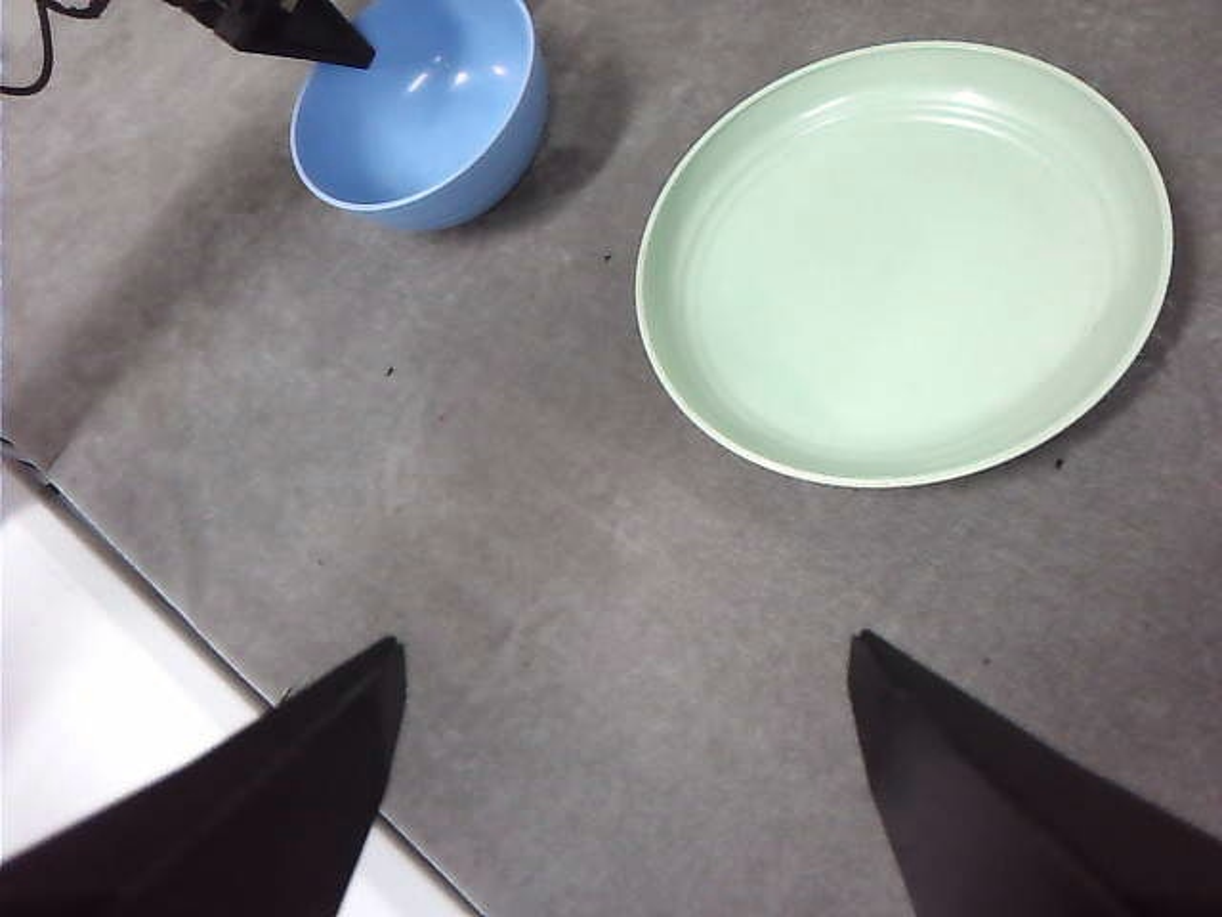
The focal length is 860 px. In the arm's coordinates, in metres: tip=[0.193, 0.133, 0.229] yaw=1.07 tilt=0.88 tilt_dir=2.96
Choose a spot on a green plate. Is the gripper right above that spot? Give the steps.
Green plate: at (905, 262)
Going straight down, the gripper lands at: (836, 789)
Error right in the picture ≈ 0.049 m
Error up in the picture ≈ 0.204 m
Picture right, in the arm's axes = (cos(yaw), sin(yaw)) = (cos(1.07), sin(1.07)) = (0.480, 0.877)
Picture up, in the arm's axes = (-sin(yaw), cos(yaw)) = (-0.877, 0.480)
Move = error right · picture right + error up · picture up = 0.049 · (0.480, 0.877) + 0.204 · (-0.877, 0.480) = (-0.155, 0.141) m
Target = tip + move = (0.193, 0.133) + (-0.155, 0.141) = (0.038, 0.274) m
Length of the move = √((-0.155)² + 0.141²) = 0.210 m
Lined up (within 0.02 m)? 0.210 ≥ 0.02, so no
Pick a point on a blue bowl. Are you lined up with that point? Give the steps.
Blue bowl: at (413, 142)
Going straight down, the gripper lands at: (836, 789)
Error right in the picture ≈ -0.190 m
Error up in the picture ≈ 0.329 m
Picture right, in the arm's axes = (cos(yaw), sin(yaw)) = (cos(1.07), sin(1.07)) = (0.480, 0.877)
Picture up, in the arm's axes = (-sin(yaw), cos(yaw)) = (-0.877, 0.480)
Move = error right · picture right + error up · picture up = -0.190 · (0.480, 0.877) + 0.329 · (-0.877, 0.480) = (-0.380, -0.009) m
Target = tip + move = (0.193, 0.133) + (-0.380, -0.009) = (-0.187, 0.124) m
Length of the move = √((-0.380)² + (-0.009)²) = 0.380 m
Lined up (within 0.02 m)? 0.380 ≥ 0.02, so no
